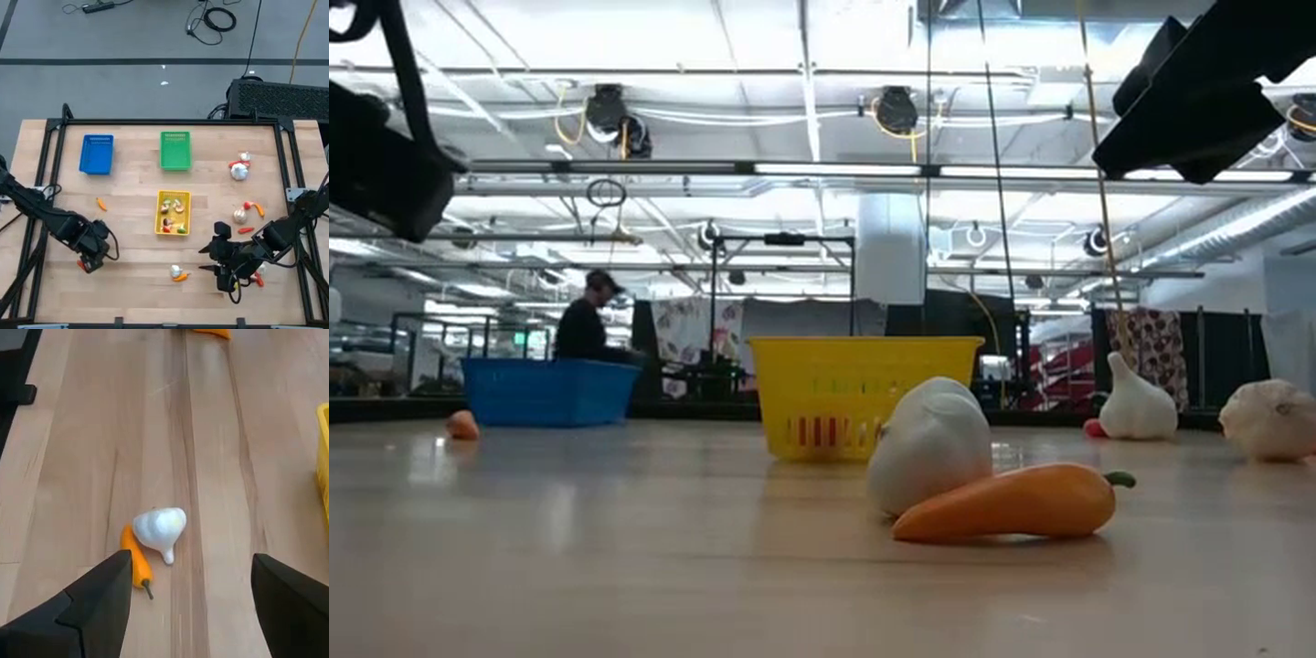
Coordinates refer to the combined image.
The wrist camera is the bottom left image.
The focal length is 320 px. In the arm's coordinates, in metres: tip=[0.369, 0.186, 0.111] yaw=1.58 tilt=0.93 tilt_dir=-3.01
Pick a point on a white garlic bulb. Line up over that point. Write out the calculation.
White garlic bulb: pixel (159, 530)
Spot straight below the gripper: (213, 635)
Gap right in the image: about -0.029 m
Gap up in the image: about 0.060 m
Image right, in the arm's axes = (cos(yaw), sin(yaw)) = (cos(1.58), sin(1.58)) = (-0.009, 1.000)
Image up, in the arm's axes = (-sin(yaw), cos(yaw)) = (-1.000, -0.009)
Move = gap right * image right + gap up * image up = -0.029 * (-0.009, 1.000) + 0.060 * (-1.000, -0.009) = (-0.060, -0.030) m
Target = tip + move = (0.369, 0.186) + (-0.060, -0.030) = (0.309, 0.156) m
Distance to move = sqrt((-0.060)^2 + (-0.030)^2) = 0.067 m
Lined up before the move (within 0.02 m)? 0.067 >= 0.02, so no
